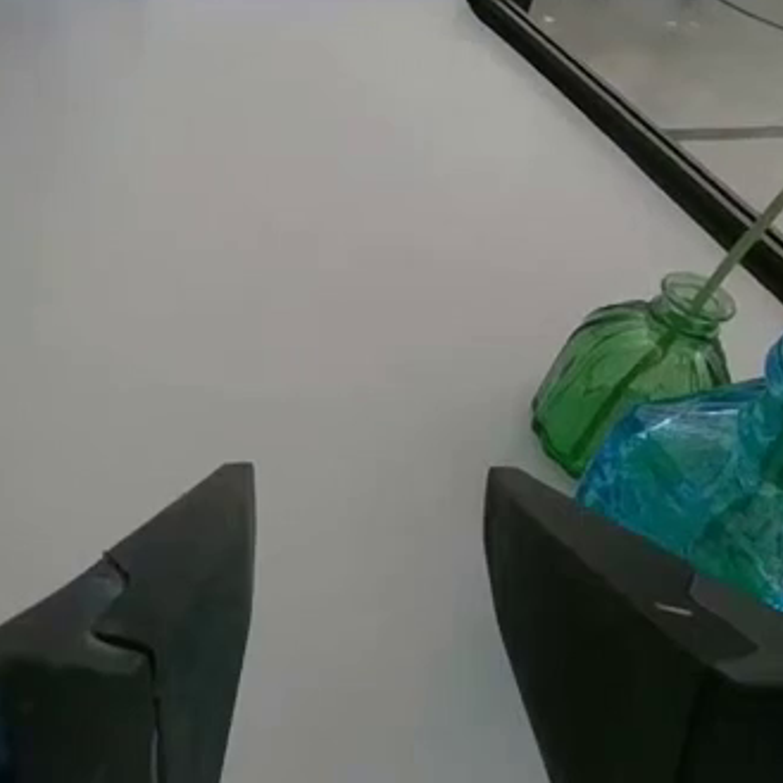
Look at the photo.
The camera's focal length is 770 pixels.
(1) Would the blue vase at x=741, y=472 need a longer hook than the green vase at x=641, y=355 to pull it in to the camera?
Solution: No
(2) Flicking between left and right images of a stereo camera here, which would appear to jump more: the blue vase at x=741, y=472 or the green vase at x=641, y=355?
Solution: The blue vase
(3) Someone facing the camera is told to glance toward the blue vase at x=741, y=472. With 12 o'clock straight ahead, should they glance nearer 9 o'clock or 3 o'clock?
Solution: 9 o'clock
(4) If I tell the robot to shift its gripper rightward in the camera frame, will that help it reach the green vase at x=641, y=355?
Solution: Yes
